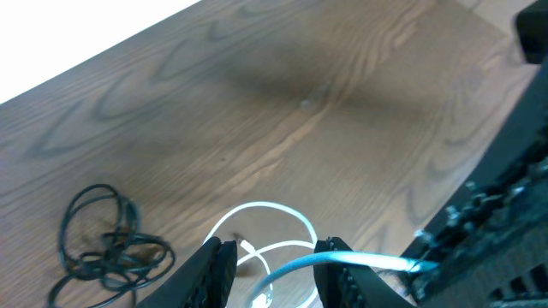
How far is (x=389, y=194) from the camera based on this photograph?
436mm

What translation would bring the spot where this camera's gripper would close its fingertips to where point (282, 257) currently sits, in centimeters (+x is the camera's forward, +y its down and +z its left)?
(27.7, 10.5, -1.0)

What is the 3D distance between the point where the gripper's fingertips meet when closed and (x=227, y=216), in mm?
301

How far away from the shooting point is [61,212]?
1.160 feet

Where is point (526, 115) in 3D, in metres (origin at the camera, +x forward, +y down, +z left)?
(0.063, -0.009, -0.058)

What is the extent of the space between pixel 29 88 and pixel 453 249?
0.560m

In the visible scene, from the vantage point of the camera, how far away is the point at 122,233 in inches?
13.72

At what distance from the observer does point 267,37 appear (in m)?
0.540

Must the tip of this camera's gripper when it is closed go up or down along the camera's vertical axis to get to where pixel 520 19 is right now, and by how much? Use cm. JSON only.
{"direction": "up", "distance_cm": 7.6}

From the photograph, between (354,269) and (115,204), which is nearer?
(354,269)

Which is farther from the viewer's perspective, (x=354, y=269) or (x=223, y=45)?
(x=223, y=45)

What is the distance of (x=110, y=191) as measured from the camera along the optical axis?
374 mm

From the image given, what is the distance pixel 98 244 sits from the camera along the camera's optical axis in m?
0.345

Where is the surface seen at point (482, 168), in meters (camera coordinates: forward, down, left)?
(0.065, 0.003, -0.049)

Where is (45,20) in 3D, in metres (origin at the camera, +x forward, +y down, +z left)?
(0.379, -0.185, 0.317)

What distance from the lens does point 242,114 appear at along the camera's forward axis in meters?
0.457

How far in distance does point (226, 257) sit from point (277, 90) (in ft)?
1.400

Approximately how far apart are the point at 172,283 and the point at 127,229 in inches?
13.53

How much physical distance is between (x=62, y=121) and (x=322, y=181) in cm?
39.6

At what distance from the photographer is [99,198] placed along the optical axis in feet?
1.208

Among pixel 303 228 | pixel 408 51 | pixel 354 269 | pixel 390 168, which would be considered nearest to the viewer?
pixel 354 269

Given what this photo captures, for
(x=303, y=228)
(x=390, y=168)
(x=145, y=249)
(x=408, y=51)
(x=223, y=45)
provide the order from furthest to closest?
(x=408, y=51), (x=223, y=45), (x=390, y=168), (x=303, y=228), (x=145, y=249)

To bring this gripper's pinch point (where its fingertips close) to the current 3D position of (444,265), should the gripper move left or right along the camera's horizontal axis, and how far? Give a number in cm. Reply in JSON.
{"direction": "right", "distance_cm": 4.0}

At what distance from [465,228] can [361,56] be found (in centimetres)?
55.1

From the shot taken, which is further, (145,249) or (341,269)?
(145,249)

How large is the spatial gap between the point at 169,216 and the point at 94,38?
318 millimetres

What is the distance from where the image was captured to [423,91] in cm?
54.2
